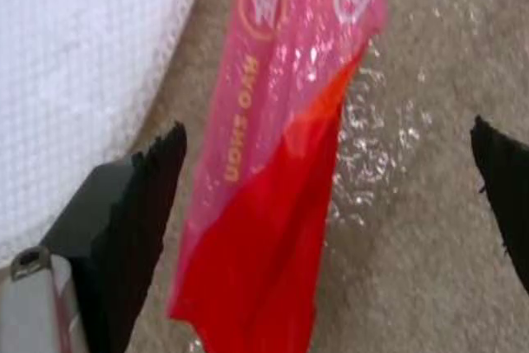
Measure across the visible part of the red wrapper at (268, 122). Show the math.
Physical size ~ 4.4 cm
Edge pixels: (210, 109), (339, 138)
Size in pixels = sqrt((339 - 210)**2 + (138 - 109)**2) = 132 px
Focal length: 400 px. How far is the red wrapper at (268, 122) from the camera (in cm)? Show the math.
Depth = focal length * physical size / size in pixels = 400 * 4.4 / 132 = 13.3 cm
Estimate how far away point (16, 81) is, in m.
0.149
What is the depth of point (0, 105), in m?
0.149
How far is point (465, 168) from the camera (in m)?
0.167
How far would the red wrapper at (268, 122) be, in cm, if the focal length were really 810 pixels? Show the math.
Depth = focal length * physical size / size in pixels = 810 * 4.4 / 132 = 27.0 cm
